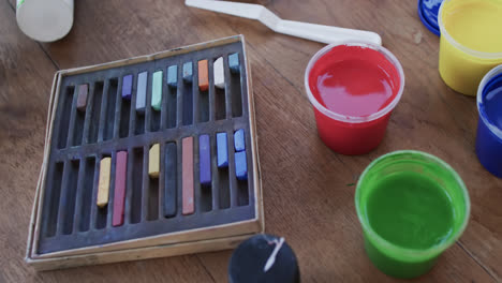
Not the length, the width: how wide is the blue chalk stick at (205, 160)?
Best guess: 0.9 centimetres.
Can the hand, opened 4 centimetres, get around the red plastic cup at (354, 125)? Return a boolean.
False
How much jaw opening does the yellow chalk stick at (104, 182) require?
It's about 0.7 centimetres across.
